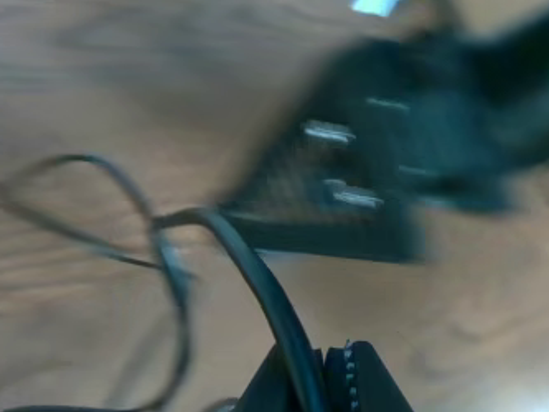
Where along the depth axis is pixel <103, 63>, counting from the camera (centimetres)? 55.1 cm.
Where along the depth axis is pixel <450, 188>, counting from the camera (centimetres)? 15.8 cm.
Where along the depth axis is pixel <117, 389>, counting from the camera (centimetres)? 43.1 cm.
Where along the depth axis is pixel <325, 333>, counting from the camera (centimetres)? 53.2 cm.
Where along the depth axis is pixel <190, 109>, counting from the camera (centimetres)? 57.5 cm.
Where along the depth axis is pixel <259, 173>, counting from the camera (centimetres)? 17.1 cm.
